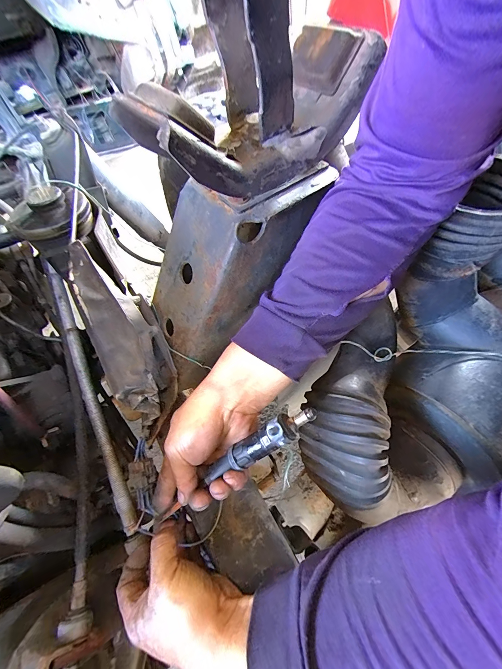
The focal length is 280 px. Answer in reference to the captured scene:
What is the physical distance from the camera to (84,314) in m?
0.332

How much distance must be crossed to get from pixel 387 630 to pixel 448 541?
0.068 metres

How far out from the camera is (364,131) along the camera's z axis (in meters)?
0.245

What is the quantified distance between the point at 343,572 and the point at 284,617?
0.183 feet

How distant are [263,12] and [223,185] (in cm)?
10.5

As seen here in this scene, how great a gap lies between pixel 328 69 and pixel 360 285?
18.6 centimetres

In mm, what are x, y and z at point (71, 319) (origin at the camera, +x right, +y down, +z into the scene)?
(-291, -24, 452)

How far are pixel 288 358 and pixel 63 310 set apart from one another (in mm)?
395

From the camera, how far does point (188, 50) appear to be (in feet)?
2.812

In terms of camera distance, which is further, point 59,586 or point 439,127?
point 59,586

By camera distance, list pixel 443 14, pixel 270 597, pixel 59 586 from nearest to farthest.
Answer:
pixel 443 14 → pixel 270 597 → pixel 59 586

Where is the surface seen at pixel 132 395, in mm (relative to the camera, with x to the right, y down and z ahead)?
(-134, 69, 315)

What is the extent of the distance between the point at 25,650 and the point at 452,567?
0.377 metres

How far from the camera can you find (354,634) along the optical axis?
0.188 metres

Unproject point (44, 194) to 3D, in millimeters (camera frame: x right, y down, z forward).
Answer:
(-285, -194, 386)

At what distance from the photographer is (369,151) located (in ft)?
0.786

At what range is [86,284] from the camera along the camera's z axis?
0.333 metres

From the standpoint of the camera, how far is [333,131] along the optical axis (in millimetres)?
258

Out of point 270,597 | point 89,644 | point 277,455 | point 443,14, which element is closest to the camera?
point 443,14

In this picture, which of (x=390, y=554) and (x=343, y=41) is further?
(x=343, y=41)

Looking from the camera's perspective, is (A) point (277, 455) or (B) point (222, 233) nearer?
(B) point (222, 233)

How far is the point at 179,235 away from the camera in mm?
315

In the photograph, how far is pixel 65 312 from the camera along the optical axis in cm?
45.3
